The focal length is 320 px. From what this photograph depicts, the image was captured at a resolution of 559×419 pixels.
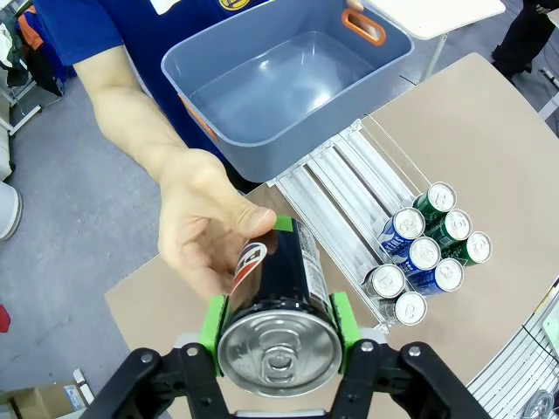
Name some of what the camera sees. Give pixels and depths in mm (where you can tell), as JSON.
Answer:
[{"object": "bin", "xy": [279, 87], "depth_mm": 464}, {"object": "dark can", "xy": [284, 301], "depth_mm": 112}, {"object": "white wire dispenser", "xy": [336, 187]}]

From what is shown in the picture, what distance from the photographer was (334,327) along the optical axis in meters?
0.109

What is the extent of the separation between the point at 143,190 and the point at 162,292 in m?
1.216

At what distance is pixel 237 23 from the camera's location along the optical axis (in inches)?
15.76

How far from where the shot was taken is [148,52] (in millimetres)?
451

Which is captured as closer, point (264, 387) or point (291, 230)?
point (264, 387)

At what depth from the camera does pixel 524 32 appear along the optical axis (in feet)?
4.179

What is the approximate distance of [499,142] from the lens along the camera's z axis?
0.639 m

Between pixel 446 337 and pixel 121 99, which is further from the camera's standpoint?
pixel 446 337

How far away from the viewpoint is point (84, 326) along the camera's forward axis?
4.648 ft

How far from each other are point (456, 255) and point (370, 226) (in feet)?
0.588

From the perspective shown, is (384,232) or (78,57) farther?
(384,232)

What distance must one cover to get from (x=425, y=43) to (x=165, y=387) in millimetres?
2418

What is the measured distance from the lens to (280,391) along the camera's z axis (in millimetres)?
117

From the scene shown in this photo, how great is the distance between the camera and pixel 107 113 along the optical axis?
0.371 meters

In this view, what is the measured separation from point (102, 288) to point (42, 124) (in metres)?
1.474

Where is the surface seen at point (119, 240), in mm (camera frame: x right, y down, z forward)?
(-885, 160, 1567)

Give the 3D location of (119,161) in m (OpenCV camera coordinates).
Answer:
(-0.977, -0.299, 1.720)
